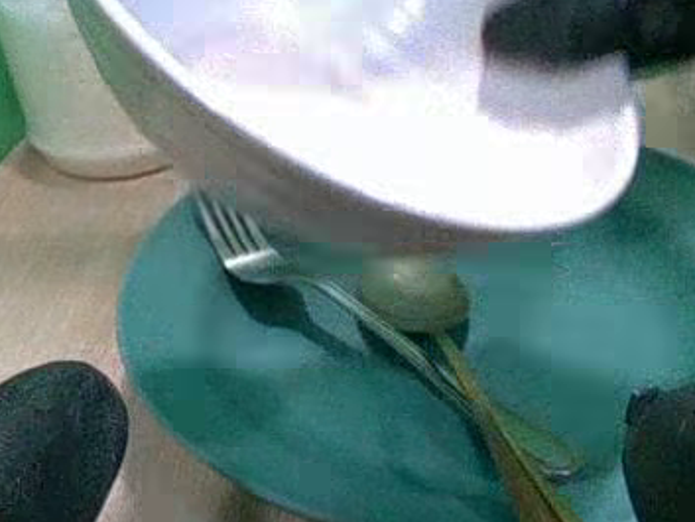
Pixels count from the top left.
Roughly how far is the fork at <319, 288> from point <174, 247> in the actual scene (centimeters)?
Around 5.6 centimeters.
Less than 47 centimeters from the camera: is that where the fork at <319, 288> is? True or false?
True.
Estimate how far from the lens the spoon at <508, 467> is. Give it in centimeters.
Around 20.7 centimeters.
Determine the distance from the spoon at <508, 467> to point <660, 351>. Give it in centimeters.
Around 8.5 centimeters.
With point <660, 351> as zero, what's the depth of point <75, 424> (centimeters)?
Around -17.9 centimeters.
